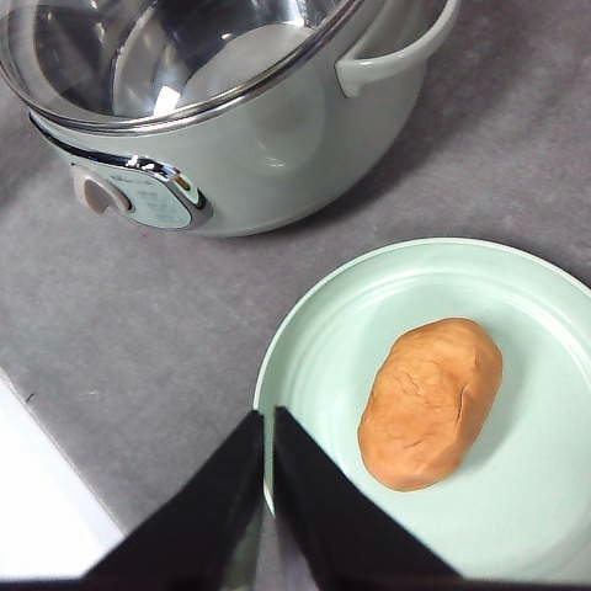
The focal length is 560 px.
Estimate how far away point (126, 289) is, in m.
0.403
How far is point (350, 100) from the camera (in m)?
0.282
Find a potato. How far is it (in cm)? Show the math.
Location: (429, 402)
Opposite edges: (383, 486), (472, 320)
Span in the image = √((472 − 383)² + (486 − 320)²) = 188 px
Real span ≈ 9.2 cm
Depth = focal length × real span / span in the image = 560 × 9.2 / 188 = 27.4 cm
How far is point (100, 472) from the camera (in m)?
0.361
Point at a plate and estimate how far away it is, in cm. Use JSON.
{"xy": [564, 468], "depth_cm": 27.8}
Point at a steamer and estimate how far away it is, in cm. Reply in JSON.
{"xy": [221, 148], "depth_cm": 27.7}
